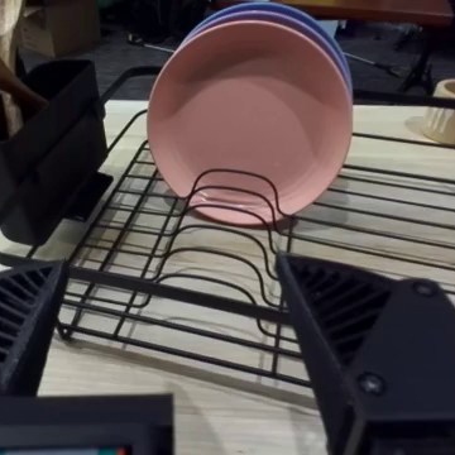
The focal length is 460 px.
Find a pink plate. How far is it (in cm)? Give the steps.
Location: (247, 127)
Opposite edges: (147, 115), (351, 115)
Apparent size = 351 − 147 = 204 px
Real size ≈ 17.3 cm
Depth = focal length × real size / apparent size = 460 × 17.3 / 204 = 39.0 cm
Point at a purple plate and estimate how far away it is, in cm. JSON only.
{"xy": [293, 22], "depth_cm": 37.4}
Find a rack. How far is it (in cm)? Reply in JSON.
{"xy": [413, 258], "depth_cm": 40.1}
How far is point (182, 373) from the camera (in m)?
0.319
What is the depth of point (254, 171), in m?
0.421
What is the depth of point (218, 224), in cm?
43.7
